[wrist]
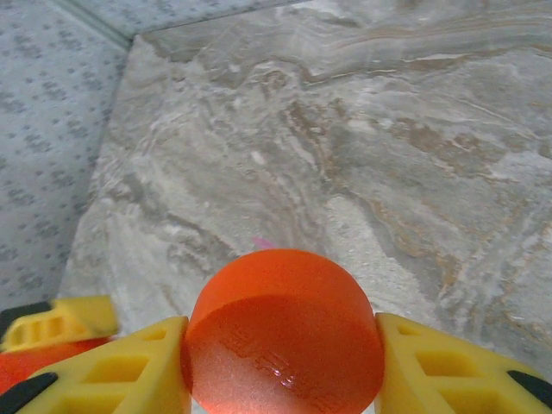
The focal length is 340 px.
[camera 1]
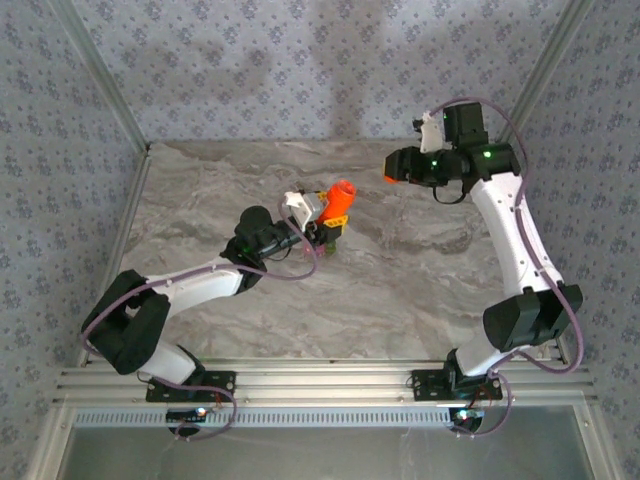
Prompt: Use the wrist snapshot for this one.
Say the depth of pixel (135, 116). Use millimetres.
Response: 694 millimetres

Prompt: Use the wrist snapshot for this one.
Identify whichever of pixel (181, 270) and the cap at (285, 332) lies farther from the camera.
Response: pixel (181, 270)

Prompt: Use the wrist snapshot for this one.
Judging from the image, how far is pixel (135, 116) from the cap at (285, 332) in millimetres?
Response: 718 millimetres

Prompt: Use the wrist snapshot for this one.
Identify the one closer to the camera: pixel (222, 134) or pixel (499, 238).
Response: pixel (499, 238)

